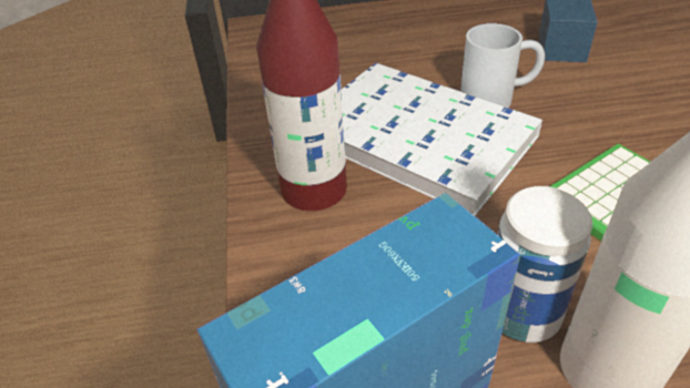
Identify whichever of the spot at pixel 429,92 and the bottle at 301,74 lies farther from the camera. Answer in a sentence.
Between the spot at pixel 429,92 and the bottle at 301,74, the more distant from the lens is the spot at pixel 429,92.
Tell me which of the book at 433,135 and the spot at pixel 588,370 is more distant from the lens. Answer in a sentence.
Out of the book at 433,135 and the spot at pixel 588,370, the one further from the camera is the book at 433,135.
how far away is the mug at 496,64 from the camera in this shot
[millimetres] Answer in a sentence.
The mug at 496,64 appears at a camera distance of 684 millimetres.
Depth to the spot at pixel 589,297, please. [millimetres] Answer in a sentence.
From the lens, the spot at pixel 589,297 is about 411 millimetres away.
So how far away from us is the spot at pixel 369,88 in this picture in millimetres? Answer in a sentence.
The distance between the lens and the spot at pixel 369,88 is 745 millimetres.
Along the viewing direction, how far away is the spot at pixel 27,98 in millimetres? Answer in a sentence.
The estimated depth of the spot at pixel 27,98 from the camera is 2441 millimetres.
Is the spot at pixel 689,240 out past 200 millimetres from the camera? Return a boolean.
true
Say the depth of the spot at pixel 320,182. [millimetres] Answer in a sentence.
From the viewpoint of this photo, the spot at pixel 320,182 is 595 millimetres away.
